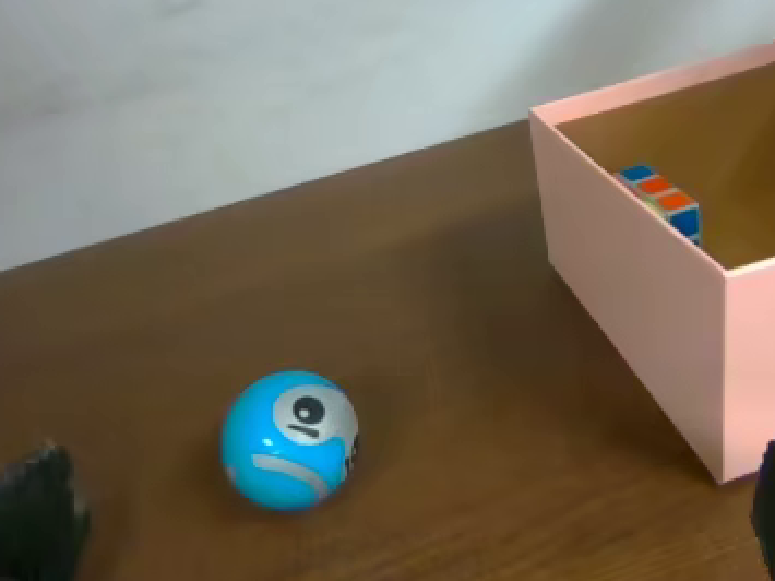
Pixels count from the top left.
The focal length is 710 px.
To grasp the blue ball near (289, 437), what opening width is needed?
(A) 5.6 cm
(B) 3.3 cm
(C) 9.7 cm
(A) 5.6 cm
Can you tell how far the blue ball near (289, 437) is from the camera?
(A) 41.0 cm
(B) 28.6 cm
(B) 28.6 cm
